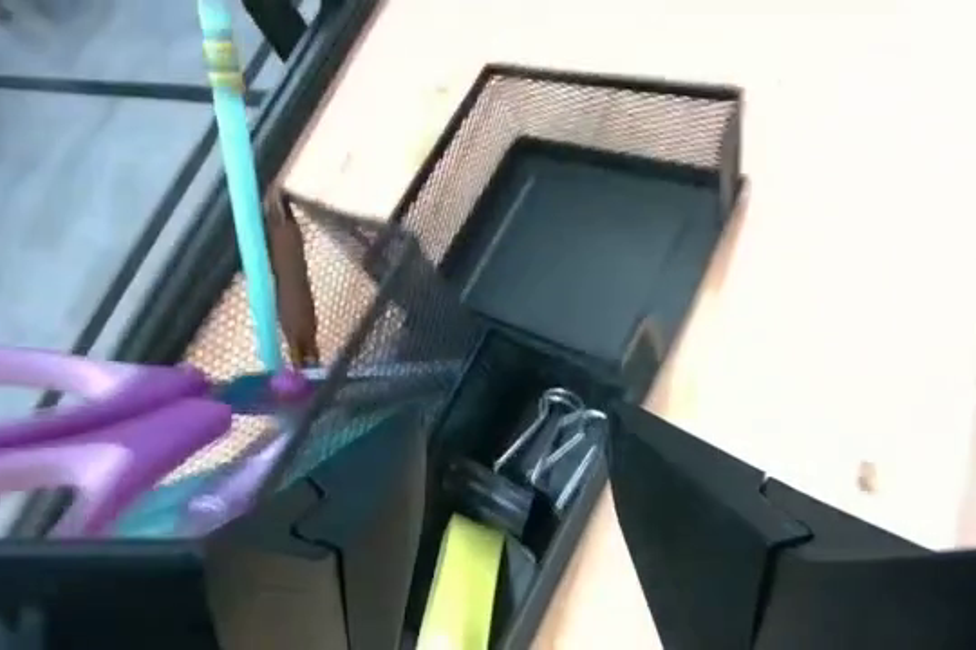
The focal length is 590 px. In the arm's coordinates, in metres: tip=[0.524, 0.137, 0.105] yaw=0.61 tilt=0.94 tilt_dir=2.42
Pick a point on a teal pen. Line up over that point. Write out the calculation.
Teal pen: pixel (228, 82)
Going straight down, the gripper lands at: (599, 544)
Offset right in the image ≈ -0.057 m
Offset up in the image ≈ 0.081 m
Image right, in the arm's axes = (cos(yaw), sin(yaw)) = (cos(0.61), sin(0.61)) = (0.820, 0.573)
Image up, in the arm's axes = (-sin(yaw), cos(yaw)) = (-0.573, 0.820)
Move = offset right × image right + offset up × image up = -0.057 × (0.820, 0.573) + 0.081 × (-0.573, 0.820) = (-0.093, 0.034) m
Target = tip + move = (0.524, 0.137) + (-0.093, 0.034) = (0.431, 0.171) m
Length of the move = √((-0.093)² + 0.034²) = 0.099 m
Lined up before the move (within 0.02 m)? 0.099 ≥ 0.02, so no
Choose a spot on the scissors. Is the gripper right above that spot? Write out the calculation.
Scissors: pixel (103, 445)
Going straight down, the gripper lands at: (599, 544)
Offset right in the image ≈ -0.087 m
Offset up in the image ≈ 0.003 m
Image right, in the arm's axes = (cos(yaw), sin(yaw)) = (cos(0.61), sin(0.61)) = (0.820, 0.573)
Image up, in the arm's axes = (-sin(yaw), cos(yaw)) = (-0.573, 0.820)
Move = offset right × image right + offset up × image up = -0.087 × (0.820, 0.573) + 0.003 × (-0.573, 0.820) = (-0.073, -0.047) m
Target = tip + move = (0.524, 0.137) + (-0.073, -0.047) = (0.451, 0.090) m
Length of the move = √((-0.073)² + (-0.047)²) = 0.087 m
Lined up (within 0.02 m)? 0.087 ≥ 0.02, so no
